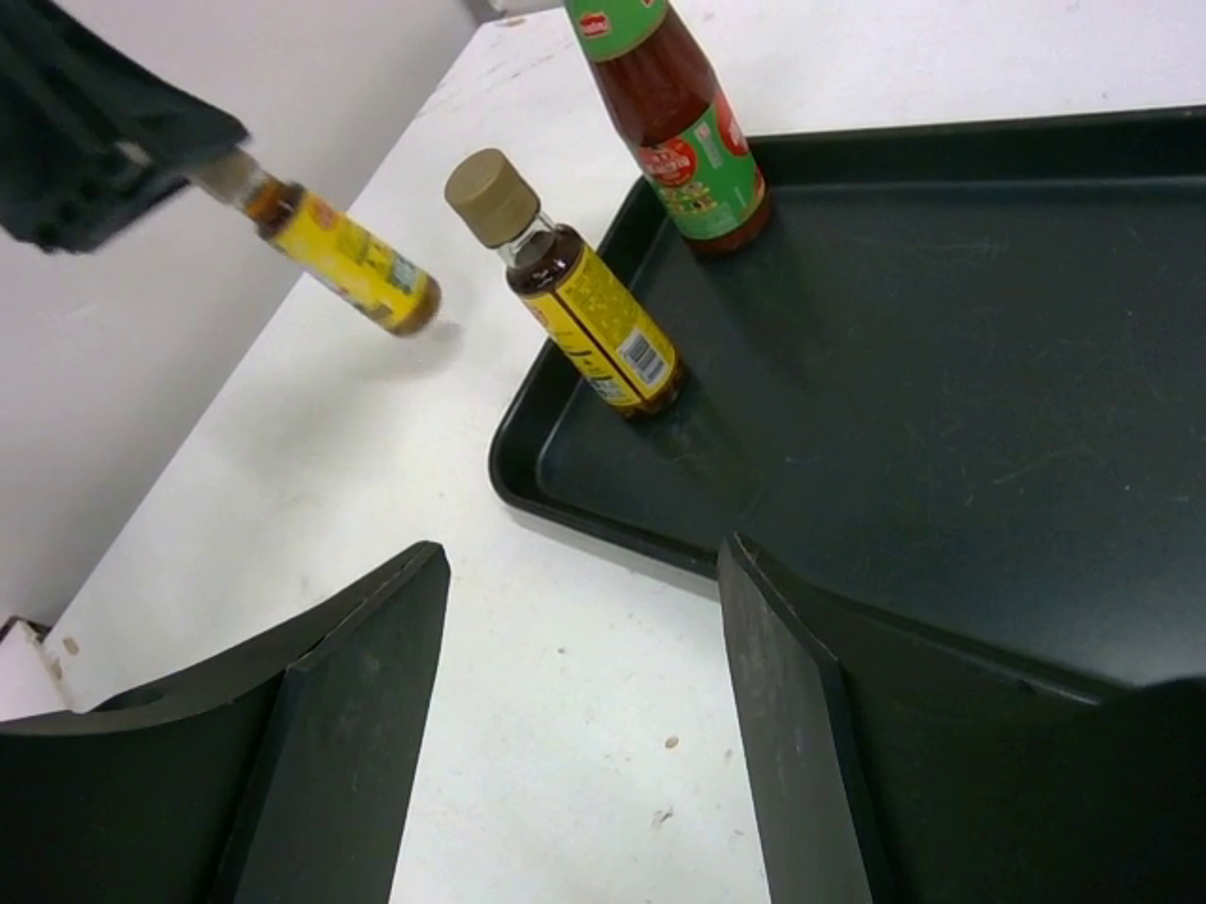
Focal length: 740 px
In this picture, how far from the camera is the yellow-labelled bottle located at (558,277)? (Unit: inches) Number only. 12
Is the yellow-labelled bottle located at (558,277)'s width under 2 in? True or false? true
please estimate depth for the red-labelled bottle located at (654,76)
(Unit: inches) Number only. 13
